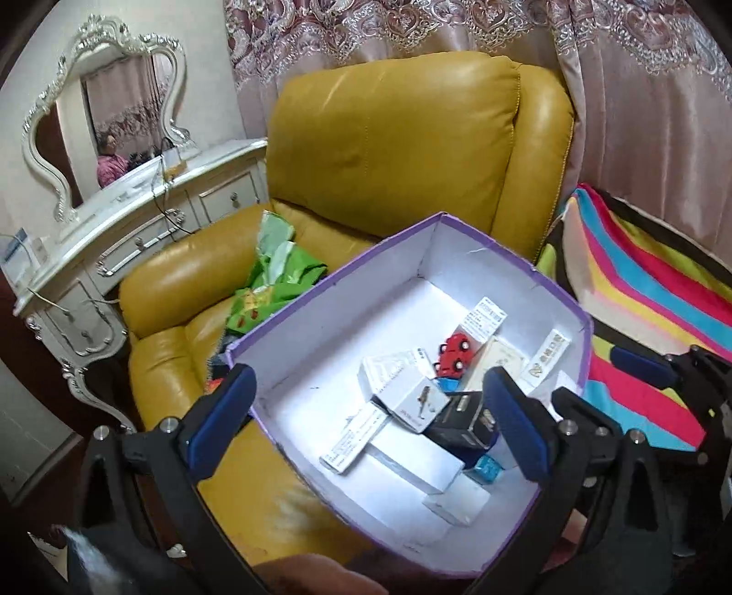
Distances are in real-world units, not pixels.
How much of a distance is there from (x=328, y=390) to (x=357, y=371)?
3.8 cm

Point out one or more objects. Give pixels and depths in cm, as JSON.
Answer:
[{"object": "yellow leather armchair", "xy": [394, 151], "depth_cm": 40.1}, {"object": "black box", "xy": [462, 419], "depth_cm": 18.8}]

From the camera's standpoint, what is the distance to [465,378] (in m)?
0.272

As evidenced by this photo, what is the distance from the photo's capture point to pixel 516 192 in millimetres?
361

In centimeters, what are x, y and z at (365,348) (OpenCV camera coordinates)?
(-0.4, 6.4, 30.9)

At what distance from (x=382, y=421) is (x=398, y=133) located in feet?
1.282

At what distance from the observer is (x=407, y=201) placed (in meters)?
0.419

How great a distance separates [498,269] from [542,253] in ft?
0.281

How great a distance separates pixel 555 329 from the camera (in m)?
0.275

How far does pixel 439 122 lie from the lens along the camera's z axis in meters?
0.350

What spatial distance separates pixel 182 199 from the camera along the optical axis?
0.653m

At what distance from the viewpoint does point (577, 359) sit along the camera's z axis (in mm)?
229

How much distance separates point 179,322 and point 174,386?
0.184 m

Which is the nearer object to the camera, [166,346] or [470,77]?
[470,77]

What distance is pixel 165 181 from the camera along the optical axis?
2.000 feet

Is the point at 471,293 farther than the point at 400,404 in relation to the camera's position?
Yes

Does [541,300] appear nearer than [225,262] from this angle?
Yes

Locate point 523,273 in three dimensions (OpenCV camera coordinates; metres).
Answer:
(0.173, -0.019, 0.282)
